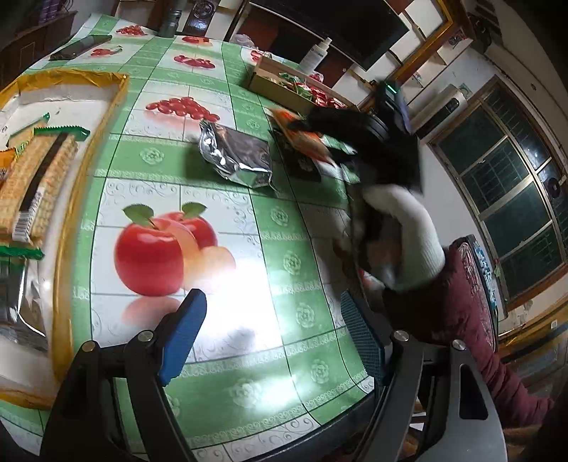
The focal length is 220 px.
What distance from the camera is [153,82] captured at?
22.1 cm

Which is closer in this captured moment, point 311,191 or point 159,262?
point 159,262

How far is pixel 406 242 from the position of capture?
0.162 metres

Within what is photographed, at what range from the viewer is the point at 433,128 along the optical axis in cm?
191.6

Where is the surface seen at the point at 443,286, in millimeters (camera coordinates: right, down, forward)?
(158, 49, 152)

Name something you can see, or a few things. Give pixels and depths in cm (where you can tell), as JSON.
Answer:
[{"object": "silver foil pack", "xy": [236, 155], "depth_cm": 18.9}, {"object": "gold-rimmed tray", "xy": [67, 227]}, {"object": "orange pack", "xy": [302, 137], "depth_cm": 25.5}]

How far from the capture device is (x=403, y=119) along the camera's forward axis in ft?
0.499

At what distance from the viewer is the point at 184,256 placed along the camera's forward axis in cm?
14.6

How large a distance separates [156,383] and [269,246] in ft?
0.490

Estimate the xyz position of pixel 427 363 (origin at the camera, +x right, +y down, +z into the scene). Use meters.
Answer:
(0.059, 0.050, 0.057)

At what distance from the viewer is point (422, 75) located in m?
1.532

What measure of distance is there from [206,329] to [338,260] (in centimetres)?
15.4

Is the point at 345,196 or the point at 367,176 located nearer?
the point at 367,176

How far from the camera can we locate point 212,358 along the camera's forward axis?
0.122 meters

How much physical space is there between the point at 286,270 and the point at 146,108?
0.237 meters

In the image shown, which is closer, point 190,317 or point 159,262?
point 190,317

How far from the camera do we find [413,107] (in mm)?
1932

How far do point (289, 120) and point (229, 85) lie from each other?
0.156 metres
